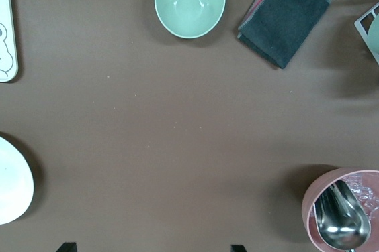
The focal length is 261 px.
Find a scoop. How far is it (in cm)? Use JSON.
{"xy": [340, 228], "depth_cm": 54.1}
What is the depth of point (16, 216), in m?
0.587
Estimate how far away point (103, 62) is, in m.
0.520
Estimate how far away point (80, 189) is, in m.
0.603
